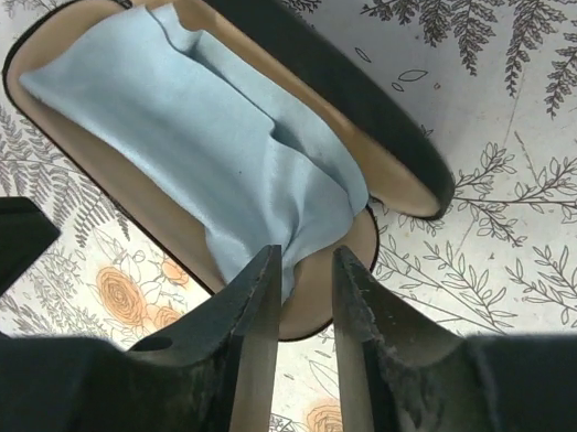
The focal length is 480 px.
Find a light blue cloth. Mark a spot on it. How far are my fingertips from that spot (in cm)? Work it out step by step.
Where the fingertips would meet: pixel (305, 255), depth ≈ 14.9 cm
Light blue cloth: pixel (233, 147), depth ≈ 16.9 cm
Ahead = object depth − fingertip depth = 16.9 − 14.9 = 2.0 cm
Right of the fingertips ≈ -2.6 cm
Down from the fingertips ≈ -3.6 cm
Distance = √(ahead² + right² + down²) = √(2.0² + (-2.6)² + (-3.6)²) = 4.9 cm
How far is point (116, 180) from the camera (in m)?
0.170
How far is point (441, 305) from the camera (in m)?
0.177
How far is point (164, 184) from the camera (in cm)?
16.6
